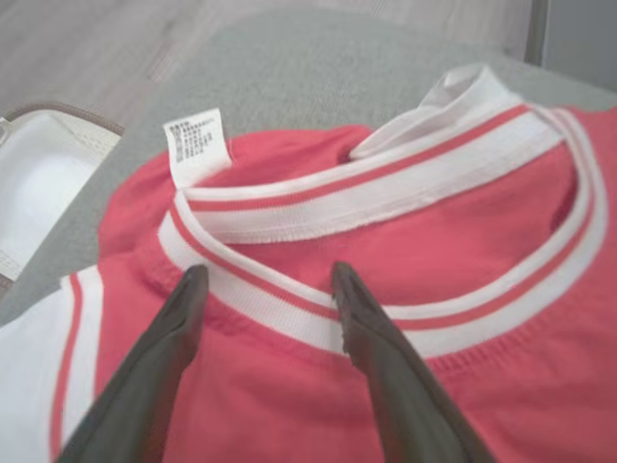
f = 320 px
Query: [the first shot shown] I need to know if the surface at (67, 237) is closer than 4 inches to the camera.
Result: Nope
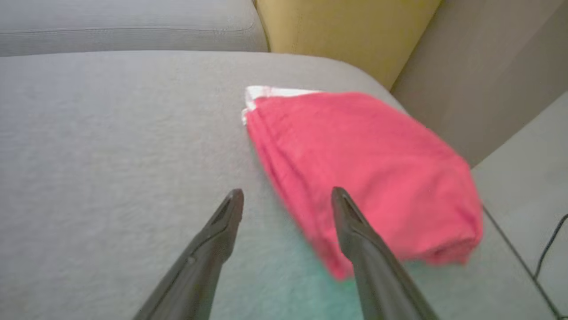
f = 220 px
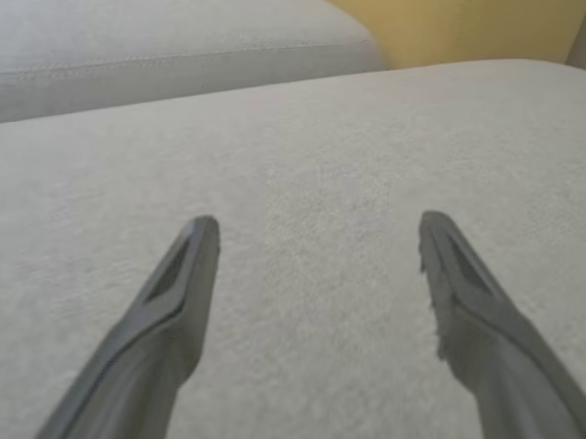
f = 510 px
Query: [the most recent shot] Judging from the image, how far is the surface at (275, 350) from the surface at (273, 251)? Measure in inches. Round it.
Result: 2 inches
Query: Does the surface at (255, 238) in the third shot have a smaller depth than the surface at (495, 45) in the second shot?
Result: Yep
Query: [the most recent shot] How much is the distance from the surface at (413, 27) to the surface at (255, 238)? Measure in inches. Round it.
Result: 23 inches
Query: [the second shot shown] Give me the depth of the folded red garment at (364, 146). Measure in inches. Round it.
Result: 6 inches
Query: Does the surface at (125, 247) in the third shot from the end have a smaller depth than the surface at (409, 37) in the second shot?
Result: Yep
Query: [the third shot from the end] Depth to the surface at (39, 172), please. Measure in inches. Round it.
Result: 17 inches
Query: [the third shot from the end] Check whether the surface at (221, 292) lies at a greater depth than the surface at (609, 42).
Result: Nope
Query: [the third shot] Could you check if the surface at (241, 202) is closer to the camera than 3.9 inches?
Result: Nope
